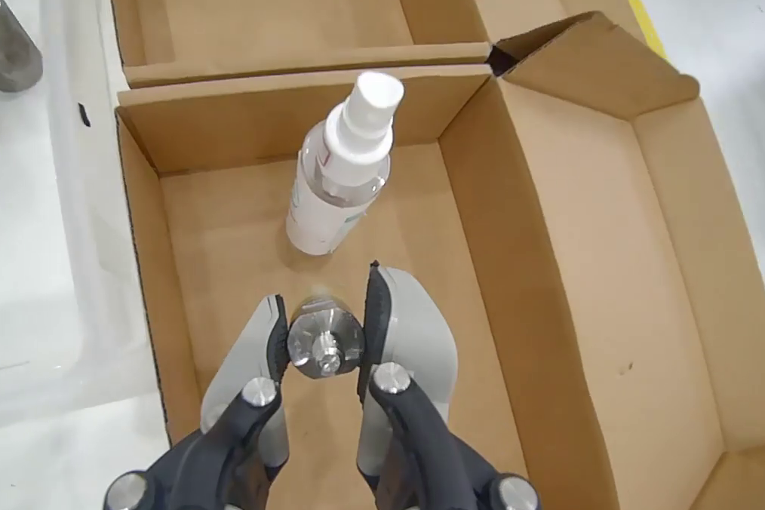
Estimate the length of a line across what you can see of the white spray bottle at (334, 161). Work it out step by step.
Actual span ≈ 4.0 cm
Edges: (298, 154), (390, 172)
Span in pixels = √((390 - 298)² + (172 - 154)²) = 94 px
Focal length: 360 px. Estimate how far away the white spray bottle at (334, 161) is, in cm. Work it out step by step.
Distance from the camera = focal length · actual span / span in pixels = 360 · 4.0 / 94 = 15.3 cm
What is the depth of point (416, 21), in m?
0.269
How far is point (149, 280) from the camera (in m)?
0.166
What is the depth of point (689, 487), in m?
0.237
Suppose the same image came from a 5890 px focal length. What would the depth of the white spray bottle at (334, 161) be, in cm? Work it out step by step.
Distance from the camera = focal length · actual span / span in pixels = 5890 · 4.0 / 94 = 250.6 cm
